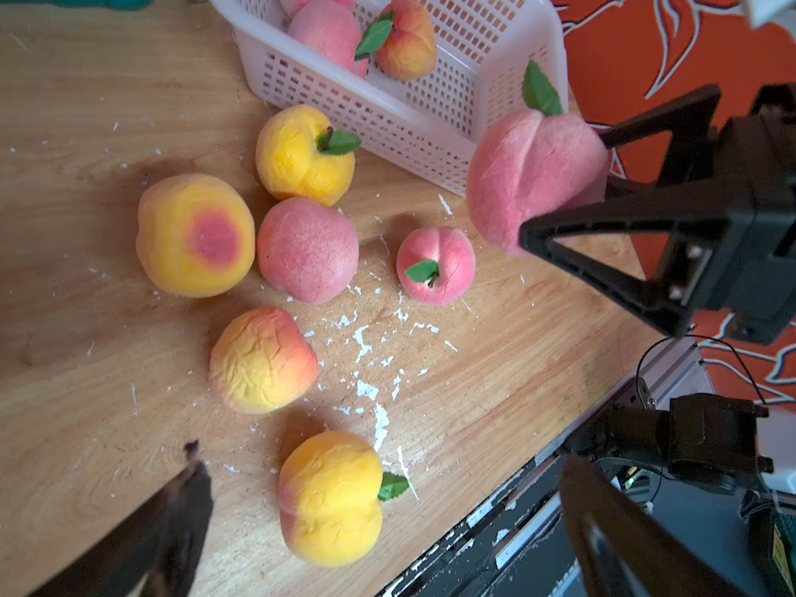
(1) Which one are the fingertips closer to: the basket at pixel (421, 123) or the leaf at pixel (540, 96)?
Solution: The leaf
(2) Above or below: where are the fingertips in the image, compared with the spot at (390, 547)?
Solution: Above
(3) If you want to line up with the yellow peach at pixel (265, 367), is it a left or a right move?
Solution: Left
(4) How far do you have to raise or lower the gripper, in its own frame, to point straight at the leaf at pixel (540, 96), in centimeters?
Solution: Up 9.4 cm
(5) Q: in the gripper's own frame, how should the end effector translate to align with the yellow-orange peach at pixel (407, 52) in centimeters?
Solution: Right 3.5 cm, up 13.7 cm
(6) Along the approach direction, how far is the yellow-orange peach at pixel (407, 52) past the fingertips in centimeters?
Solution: About 35.9 cm
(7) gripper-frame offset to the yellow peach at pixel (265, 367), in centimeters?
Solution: Left 7.0 cm, down 5.1 cm, forward 10.8 cm
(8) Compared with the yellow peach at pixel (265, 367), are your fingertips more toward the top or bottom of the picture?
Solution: Bottom
